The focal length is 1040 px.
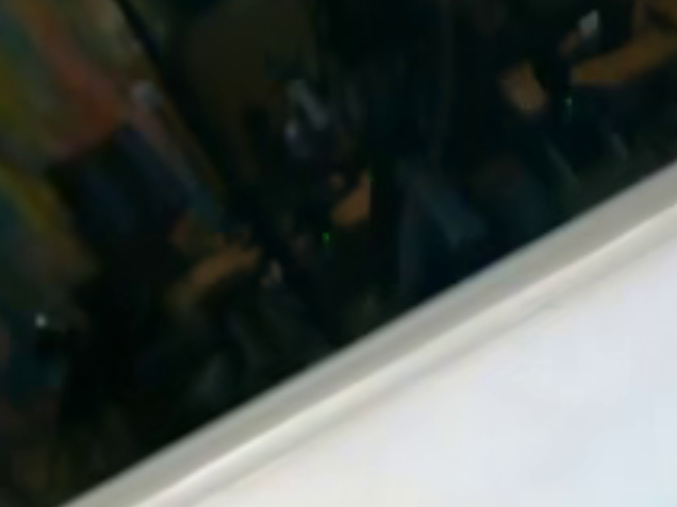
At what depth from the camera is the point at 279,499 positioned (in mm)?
690

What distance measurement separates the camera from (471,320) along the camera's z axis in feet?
2.17

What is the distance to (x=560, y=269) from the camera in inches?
25.55

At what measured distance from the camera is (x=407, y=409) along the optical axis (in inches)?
26.48

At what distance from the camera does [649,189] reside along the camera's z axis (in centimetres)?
65.6

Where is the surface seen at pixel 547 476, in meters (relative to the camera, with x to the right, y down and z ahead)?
(0.140, 0.149, 0.679)

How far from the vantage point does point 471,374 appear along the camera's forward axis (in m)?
0.66

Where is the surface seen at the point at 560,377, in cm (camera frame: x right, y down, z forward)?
(14.6, 8.1, 66.2)

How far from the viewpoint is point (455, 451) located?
0.68 m

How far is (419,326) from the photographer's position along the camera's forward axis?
0.68m

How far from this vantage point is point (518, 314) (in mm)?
655
